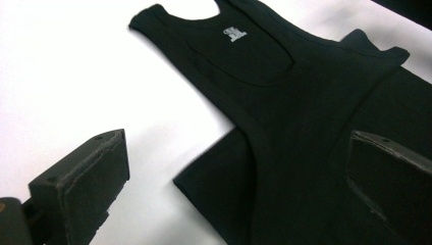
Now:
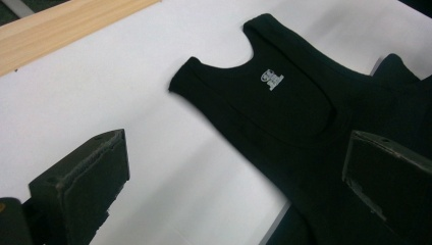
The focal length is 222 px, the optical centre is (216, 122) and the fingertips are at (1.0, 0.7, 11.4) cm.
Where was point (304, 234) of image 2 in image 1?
[243, 149]
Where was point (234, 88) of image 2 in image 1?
[195, 34]
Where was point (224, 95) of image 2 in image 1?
[183, 37]
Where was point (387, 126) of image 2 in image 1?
[344, 77]
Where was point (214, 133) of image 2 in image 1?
[168, 64]
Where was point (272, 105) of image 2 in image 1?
[231, 51]
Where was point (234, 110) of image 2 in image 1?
[191, 49]
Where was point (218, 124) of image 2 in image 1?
[172, 57]
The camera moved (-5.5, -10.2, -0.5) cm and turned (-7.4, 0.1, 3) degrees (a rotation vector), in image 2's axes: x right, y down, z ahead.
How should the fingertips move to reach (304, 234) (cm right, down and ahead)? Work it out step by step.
Match in image 1: (243, 149)
Lens distortion: small
Without the rotation = (243, 149) rotated by (7.4, -0.1, -3) degrees = (243, 119)
Parallax in y = 119 - 234 = -115 px
Pixels from centre = 119 - 122 = -3 px
Depth = (focal length × move down - pixels from centre × move ahead) / parallax = (222 × (-10.2) - (-3) × (-0.5)) / (-115) = (-2264.4 - 1.5) / (-115) = -2265.9 / (-115) = 19.7 cm
Right of the camera = (x - centre x) × depth / focal length = (304 - 216) × 19.7 / 222 = 7.8 cm
Down from the camera = (y - centre y) × depth / focal length = (234 - 122) × 19.7 / 222 = 9.9 cm
From the fingertips = (right, down, depth) - fingertips = (7.8, 9.9, 19.7) - (1.0, 0.7, 11.4) = (6.8, 9.2, 8.3) cm
Between the fingers? no
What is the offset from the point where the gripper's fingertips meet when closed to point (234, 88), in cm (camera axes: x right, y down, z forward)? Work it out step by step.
Match in image 1: (195, 34)
Lens distortion: small
Without the rotation = (195, 34) rotated by (7.4, -0.1, -3) degrees = (188, 0)
Parallax in y = 0 - 88 = -88 px
Pixels from centre = 0 - 122 = -122 px
Depth = (focal length × move down - pixels from centre × move ahead) / parallax = (222 × (-10.2) - (-122) × (-0.5)) / (-88) = (-2264.4 - 61) / (-88) = -2325.4 / (-88) = 26.4 cm
Right of the camera = (x - centre x) × depth / focal length = (234 - 216) × 26.4 / 222 = 2.1 cm
Down from the camera = (y - centre y) × depth / focal length = (88 - 122) × 26.4 / 222 = -4.0 cm
From the fingertips = (right, down, depth) - fingertips = (2.1, -4.0, 26.4) - (1.0, 0.7, 11.4) = (1.1, -4.7, 15.0) cm
Between the fingers? no
